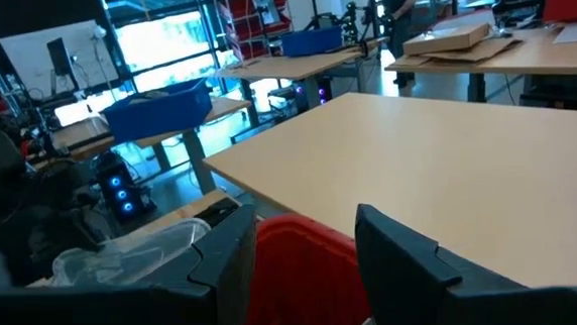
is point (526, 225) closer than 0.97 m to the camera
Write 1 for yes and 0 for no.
1

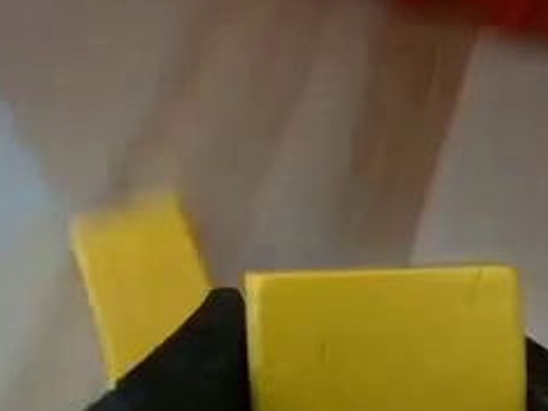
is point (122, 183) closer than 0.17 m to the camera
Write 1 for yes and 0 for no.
0

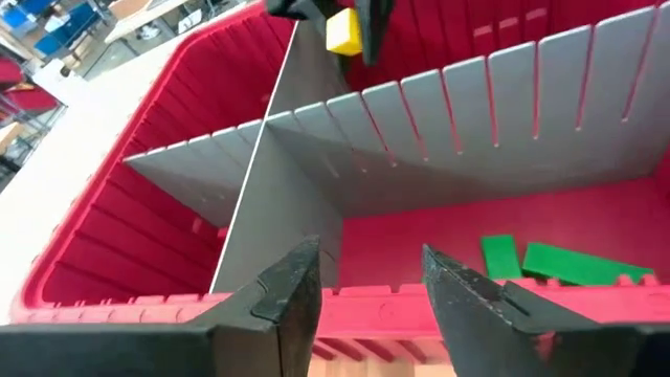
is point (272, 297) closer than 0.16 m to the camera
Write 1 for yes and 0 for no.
1

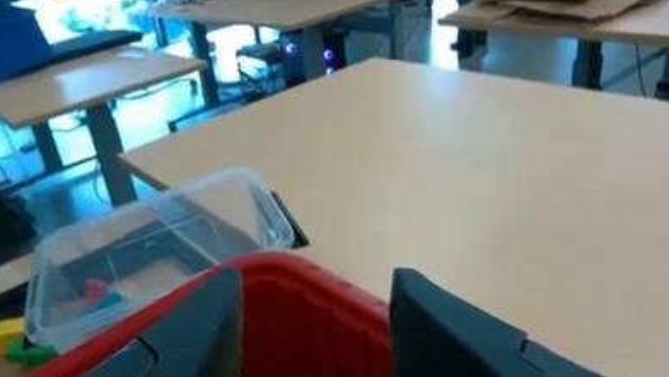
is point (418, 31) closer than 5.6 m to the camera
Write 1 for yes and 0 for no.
1

